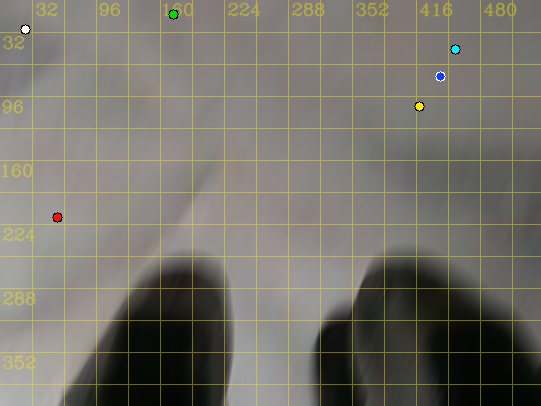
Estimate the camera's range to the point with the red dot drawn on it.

about 65.8 cm

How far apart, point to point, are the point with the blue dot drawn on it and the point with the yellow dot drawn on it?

about 3.2 cm

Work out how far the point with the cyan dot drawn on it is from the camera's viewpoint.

about 66.7 cm

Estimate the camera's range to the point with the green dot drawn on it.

about 68.0 cm

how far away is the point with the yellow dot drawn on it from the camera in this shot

about 66.1 cm

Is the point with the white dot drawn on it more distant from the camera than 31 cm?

yes

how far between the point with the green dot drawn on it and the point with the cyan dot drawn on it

about 24.6 cm

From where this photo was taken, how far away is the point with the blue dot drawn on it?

about 66.4 cm

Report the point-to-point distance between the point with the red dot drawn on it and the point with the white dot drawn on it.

about 17.3 cm

